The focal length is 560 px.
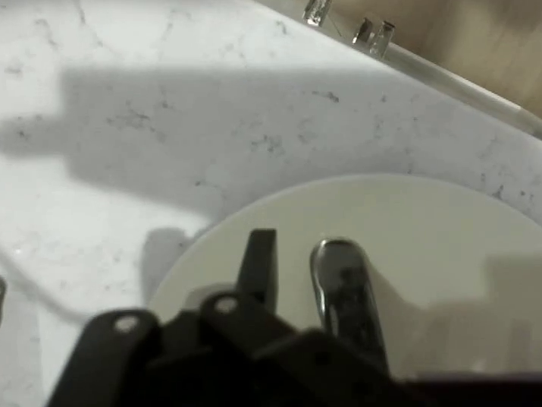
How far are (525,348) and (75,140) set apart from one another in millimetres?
199

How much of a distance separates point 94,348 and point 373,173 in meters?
0.133

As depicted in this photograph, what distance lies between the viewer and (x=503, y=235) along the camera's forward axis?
0.213 meters

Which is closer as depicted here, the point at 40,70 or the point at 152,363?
the point at 152,363

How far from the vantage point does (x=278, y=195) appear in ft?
0.691

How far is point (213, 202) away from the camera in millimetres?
221

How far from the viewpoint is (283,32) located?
19.4cm

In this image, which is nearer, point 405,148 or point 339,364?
point 339,364

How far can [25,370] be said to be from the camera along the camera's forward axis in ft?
0.847

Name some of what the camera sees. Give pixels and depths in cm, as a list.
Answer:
- lid (437, 219): 21.1 cm

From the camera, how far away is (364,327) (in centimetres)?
20.0

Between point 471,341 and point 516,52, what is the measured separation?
1.016 metres

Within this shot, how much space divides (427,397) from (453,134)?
0.138m

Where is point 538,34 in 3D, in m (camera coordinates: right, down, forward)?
(0.535, -0.338, 1.063)

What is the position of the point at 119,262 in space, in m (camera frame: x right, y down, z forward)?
(-0.061, 0.024, 0.234)

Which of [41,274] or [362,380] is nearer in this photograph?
[362,380]

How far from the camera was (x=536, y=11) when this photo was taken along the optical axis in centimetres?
105.0

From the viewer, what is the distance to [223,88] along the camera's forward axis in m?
0.204
